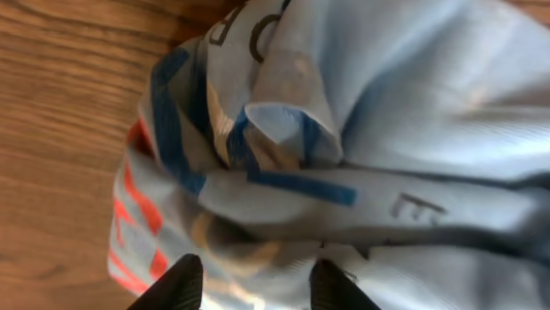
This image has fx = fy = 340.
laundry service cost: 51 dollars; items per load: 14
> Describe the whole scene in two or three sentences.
A crumpled piece of light grey-blue fabric with darker blue, orange-red and tan printed markings lies on a brown wood-grain surface. Two dark gripper tips reach in from the bottom edge of the view.
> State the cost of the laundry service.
51 dollars
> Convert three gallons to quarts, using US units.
12 quarts
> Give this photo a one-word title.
Crumpled
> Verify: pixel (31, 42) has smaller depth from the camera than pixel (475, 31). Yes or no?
No
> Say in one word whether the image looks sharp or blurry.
Blurry
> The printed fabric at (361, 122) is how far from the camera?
Around 98 mm
